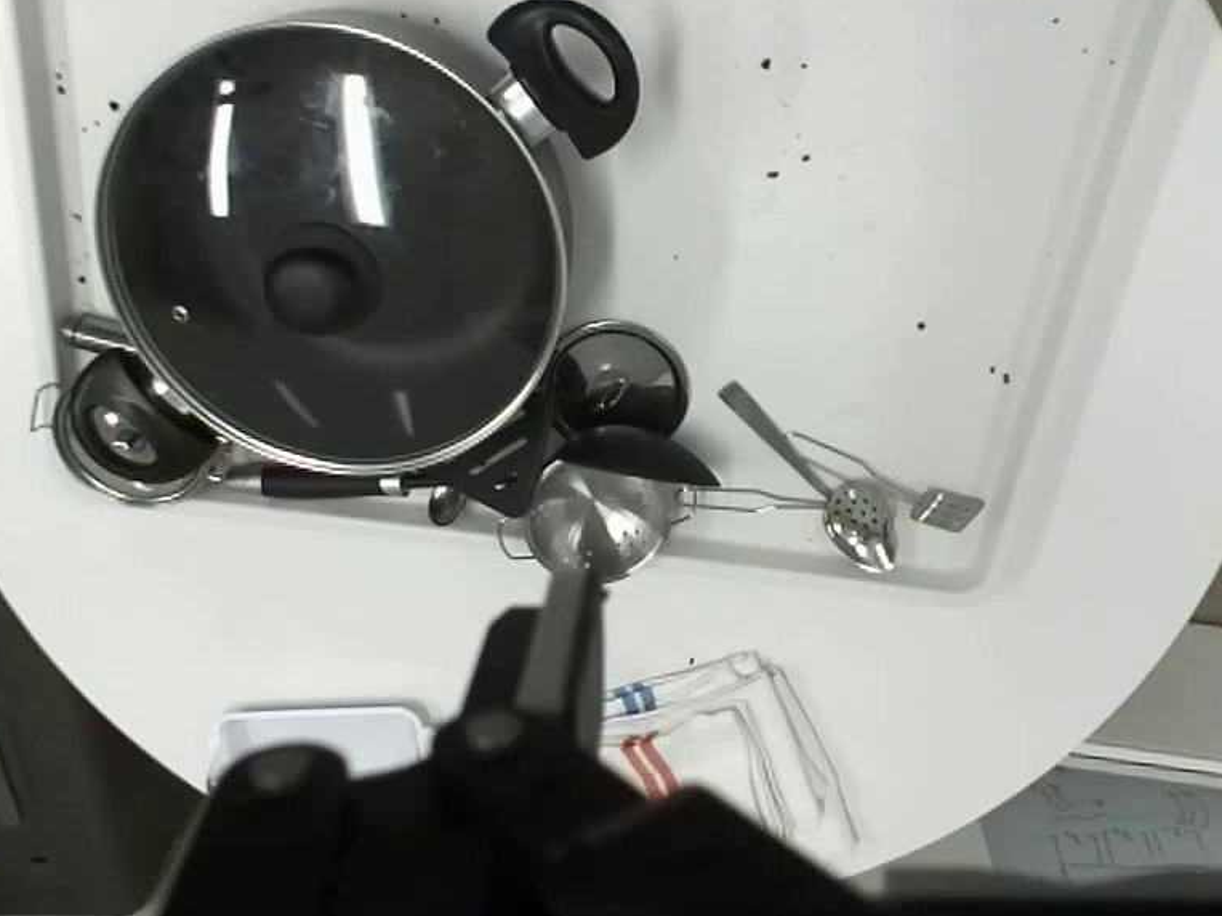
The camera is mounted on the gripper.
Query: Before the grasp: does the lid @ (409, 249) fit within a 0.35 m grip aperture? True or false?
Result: true
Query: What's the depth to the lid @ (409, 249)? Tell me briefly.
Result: The camera is separated from the lid @ (409, 249) by 0.662 m.
